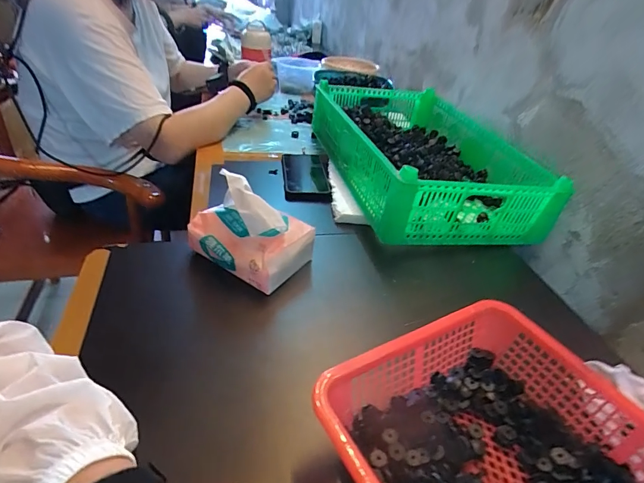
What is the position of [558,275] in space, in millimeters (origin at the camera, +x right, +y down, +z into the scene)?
(404, 57, 654)

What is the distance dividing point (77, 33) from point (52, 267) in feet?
1.605

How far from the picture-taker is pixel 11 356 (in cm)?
28.0

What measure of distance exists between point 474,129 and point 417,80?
1.351 feet

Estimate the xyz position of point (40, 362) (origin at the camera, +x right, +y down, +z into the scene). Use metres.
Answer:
(-0.209, 0.090, 0.285)

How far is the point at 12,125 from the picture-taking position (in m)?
1.025

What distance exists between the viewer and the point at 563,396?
33.4 centimetres

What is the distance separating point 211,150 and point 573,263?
668 millimetres

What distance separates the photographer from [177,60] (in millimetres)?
964

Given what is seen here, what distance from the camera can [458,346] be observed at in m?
0.368

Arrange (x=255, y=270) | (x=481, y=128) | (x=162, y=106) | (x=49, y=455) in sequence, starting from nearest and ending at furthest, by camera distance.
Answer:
(x=49, y=455) < (x=255, y=270) < (x=162, y=106) < (x=481, y=128)

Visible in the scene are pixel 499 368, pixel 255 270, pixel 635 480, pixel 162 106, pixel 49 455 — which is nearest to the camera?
pixel 49 455

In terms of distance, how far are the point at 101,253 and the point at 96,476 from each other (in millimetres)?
312

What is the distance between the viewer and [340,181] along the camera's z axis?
673 millimetres

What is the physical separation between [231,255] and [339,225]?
0.208m

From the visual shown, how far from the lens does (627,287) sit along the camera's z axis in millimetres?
547

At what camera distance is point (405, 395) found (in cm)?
34.0

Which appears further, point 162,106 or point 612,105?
point 162,106

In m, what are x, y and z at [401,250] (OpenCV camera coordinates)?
(0.114, 0.013, 0.551)

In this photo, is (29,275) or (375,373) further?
(29,275)

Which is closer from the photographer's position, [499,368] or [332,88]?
[499,368]

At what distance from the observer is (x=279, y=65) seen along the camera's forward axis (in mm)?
1071

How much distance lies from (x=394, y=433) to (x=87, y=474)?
0.708ft
